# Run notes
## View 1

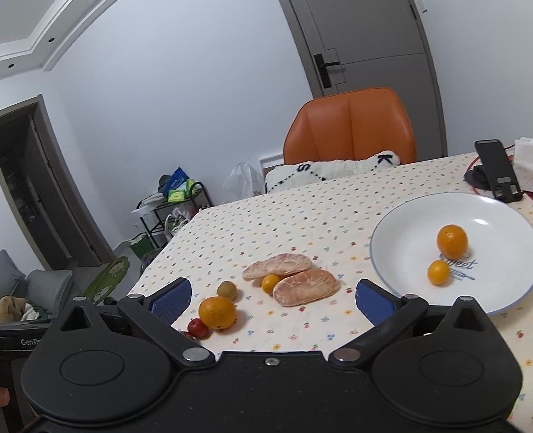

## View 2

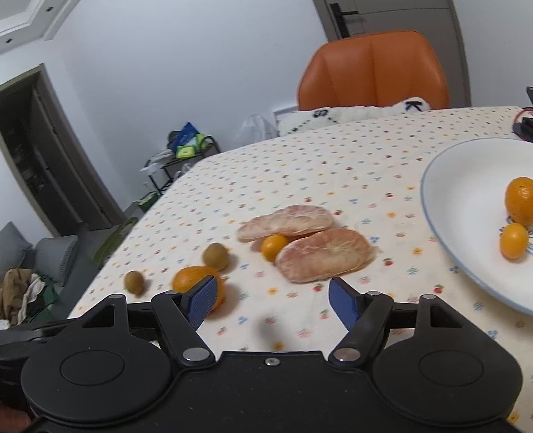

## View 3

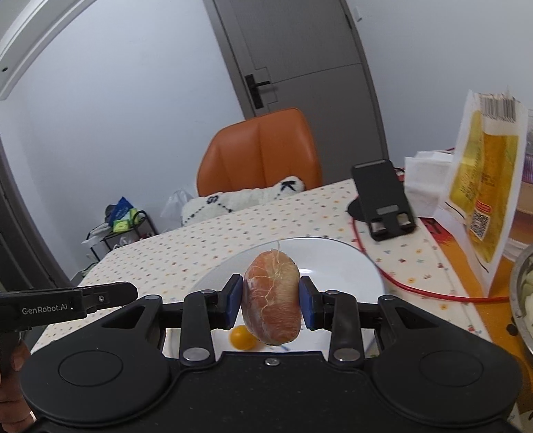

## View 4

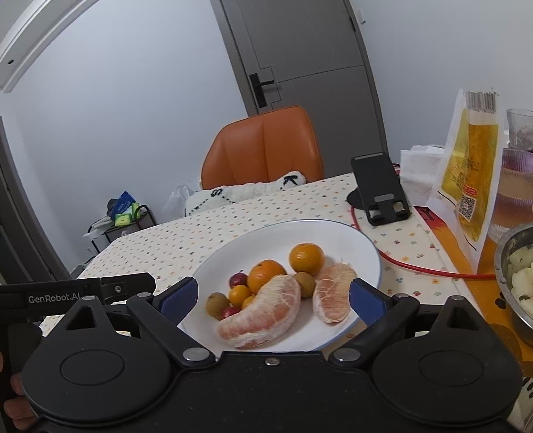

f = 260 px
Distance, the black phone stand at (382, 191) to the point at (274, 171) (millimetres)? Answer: 553 mm
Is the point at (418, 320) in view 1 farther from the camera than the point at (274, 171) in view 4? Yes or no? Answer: no
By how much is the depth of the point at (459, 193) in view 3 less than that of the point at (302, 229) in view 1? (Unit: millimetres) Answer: 173 mm
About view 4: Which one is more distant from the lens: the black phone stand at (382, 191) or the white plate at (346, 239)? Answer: the black phone stand
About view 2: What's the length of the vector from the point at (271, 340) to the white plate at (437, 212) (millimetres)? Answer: 150 mm
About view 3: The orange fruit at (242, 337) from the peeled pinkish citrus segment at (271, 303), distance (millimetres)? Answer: 120 mm
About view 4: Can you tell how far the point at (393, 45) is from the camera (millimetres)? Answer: 985 mm
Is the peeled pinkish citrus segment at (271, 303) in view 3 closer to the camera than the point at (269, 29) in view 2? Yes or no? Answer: yes
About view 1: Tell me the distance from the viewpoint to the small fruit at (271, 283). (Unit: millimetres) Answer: 301 mm
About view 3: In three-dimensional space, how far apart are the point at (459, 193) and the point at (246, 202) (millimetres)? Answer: 616 mm
